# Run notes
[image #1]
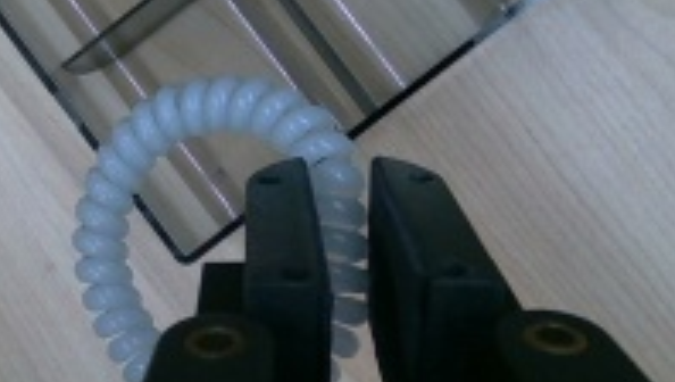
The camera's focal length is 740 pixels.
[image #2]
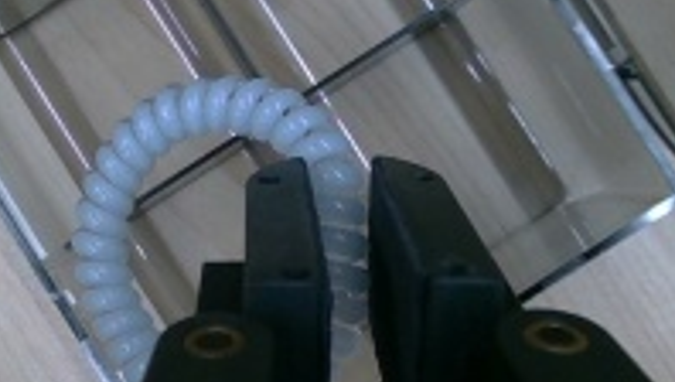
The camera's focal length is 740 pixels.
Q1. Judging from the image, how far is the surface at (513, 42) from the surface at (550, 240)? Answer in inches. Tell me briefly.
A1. I'd say 2.1 inches.

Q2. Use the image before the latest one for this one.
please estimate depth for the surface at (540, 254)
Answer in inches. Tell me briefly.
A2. 8.9 inches.

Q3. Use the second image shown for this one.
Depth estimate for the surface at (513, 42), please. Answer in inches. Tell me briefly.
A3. It's about 7.9 inches away.

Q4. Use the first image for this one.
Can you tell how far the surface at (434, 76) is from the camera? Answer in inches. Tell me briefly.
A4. 8.5 inches.

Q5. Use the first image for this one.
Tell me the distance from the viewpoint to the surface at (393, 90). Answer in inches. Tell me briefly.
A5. Roughly 8.7 inches from the viewpoint.

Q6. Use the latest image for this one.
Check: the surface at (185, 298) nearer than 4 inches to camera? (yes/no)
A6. No

